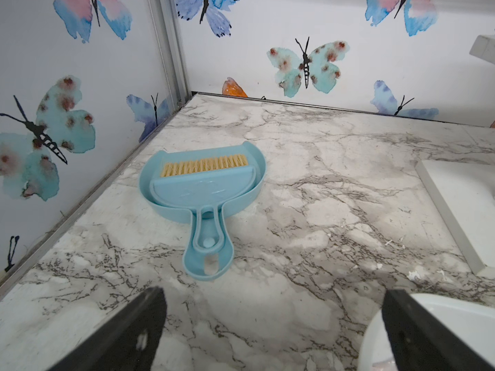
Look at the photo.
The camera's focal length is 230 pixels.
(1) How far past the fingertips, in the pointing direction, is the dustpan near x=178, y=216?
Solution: 12.3 cm
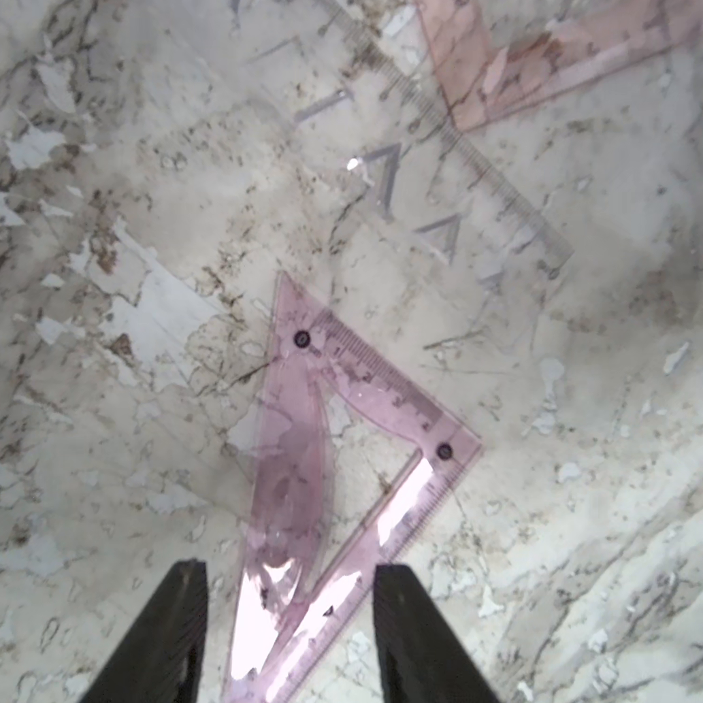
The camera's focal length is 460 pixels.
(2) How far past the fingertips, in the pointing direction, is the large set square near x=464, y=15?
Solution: 6.9 cm
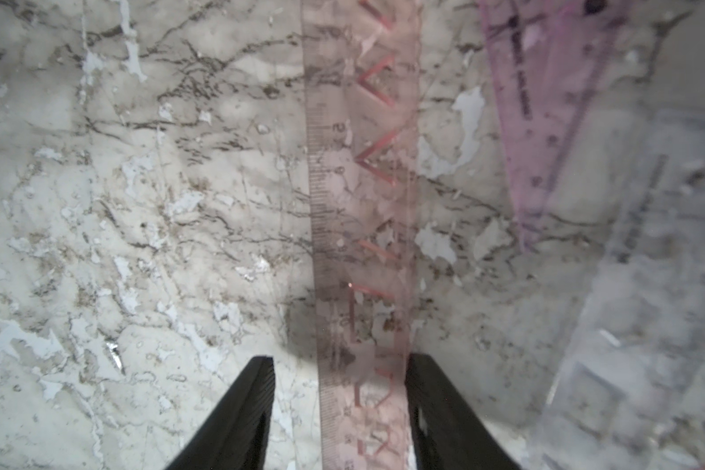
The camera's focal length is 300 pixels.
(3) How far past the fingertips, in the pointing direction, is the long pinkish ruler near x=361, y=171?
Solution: 2.1 cm
